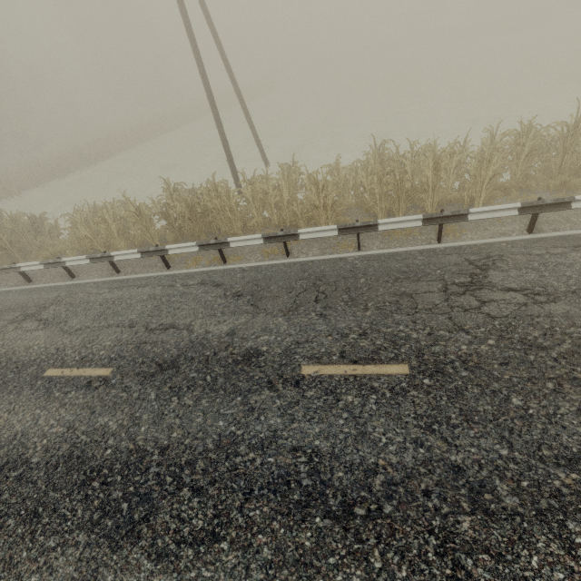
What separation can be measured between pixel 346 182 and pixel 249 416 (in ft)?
28.5

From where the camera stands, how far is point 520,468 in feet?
11.3

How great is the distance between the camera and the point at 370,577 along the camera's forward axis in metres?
3.07

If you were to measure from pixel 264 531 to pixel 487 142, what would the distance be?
12.0 metres

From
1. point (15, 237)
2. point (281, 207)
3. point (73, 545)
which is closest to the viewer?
point (73, 545)

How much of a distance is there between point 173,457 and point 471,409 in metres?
4.41

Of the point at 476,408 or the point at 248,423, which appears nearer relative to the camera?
the point at 476,408

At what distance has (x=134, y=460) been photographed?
454 centimetres

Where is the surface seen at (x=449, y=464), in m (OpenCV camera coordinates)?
(1.99, 2.17, 3.63)

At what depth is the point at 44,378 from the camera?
6.37m

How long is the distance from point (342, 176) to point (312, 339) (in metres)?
7.15

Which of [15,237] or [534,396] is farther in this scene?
[15,237]

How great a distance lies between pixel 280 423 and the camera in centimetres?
448

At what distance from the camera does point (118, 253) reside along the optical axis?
895cm

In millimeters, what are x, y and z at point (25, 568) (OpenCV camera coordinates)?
(-3466, 3644, 3805)

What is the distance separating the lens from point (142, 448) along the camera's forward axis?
4.67 meters

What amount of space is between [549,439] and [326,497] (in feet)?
9.40

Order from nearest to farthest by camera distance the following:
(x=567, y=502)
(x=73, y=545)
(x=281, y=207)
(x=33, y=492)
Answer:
(x=567, y=502) → (x=73, y=545) → (x=33, y=492) → (x=281, y=207)

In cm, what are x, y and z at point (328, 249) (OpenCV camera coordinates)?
(108, -119, 834)

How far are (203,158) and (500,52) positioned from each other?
34103 millimetres
